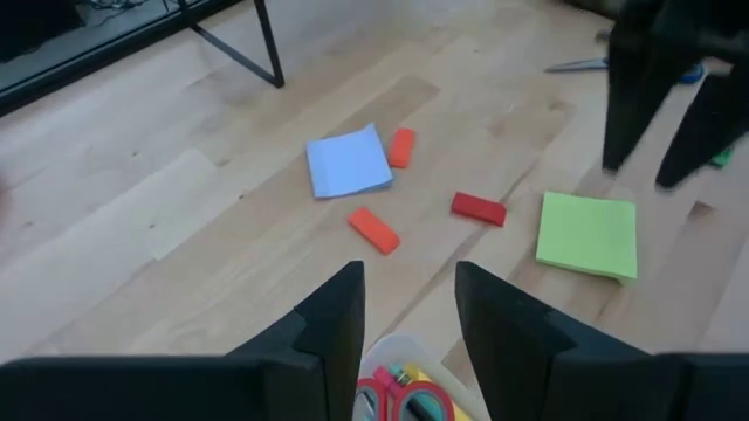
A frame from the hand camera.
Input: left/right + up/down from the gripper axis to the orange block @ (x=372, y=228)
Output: left 1.5 cm and down 7.2 cm
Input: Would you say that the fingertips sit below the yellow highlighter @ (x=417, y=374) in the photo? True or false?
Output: false
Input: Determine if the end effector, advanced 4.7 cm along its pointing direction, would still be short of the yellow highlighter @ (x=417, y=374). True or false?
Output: true
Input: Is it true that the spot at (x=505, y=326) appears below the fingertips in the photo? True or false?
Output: true
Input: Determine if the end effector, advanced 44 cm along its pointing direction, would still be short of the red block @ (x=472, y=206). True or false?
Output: false
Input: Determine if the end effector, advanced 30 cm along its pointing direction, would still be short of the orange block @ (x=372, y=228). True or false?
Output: false
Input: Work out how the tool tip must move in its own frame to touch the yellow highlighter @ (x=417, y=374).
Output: right 1.8 cm, down 14.3 cm and forward 11.7 cm
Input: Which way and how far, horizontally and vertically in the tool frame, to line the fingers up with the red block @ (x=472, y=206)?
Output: right 7.7 cm and down 5.8 cm
